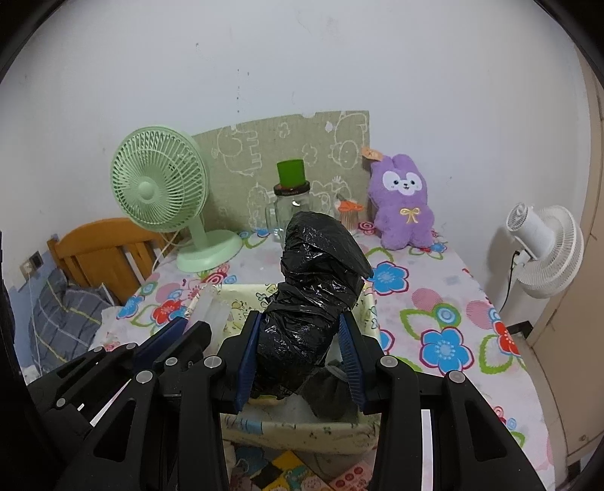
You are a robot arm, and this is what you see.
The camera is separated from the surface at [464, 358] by 22.3 centimeters.
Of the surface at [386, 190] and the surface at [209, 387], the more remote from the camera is the surface at [386, 190].
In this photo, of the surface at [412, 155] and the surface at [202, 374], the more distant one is the surface at [412, 155].
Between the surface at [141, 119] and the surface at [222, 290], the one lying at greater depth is the surface at [141, 119].
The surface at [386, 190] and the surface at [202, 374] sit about 46.9 centimeters from each other.
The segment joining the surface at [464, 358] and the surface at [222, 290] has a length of 31.7 centimeters.
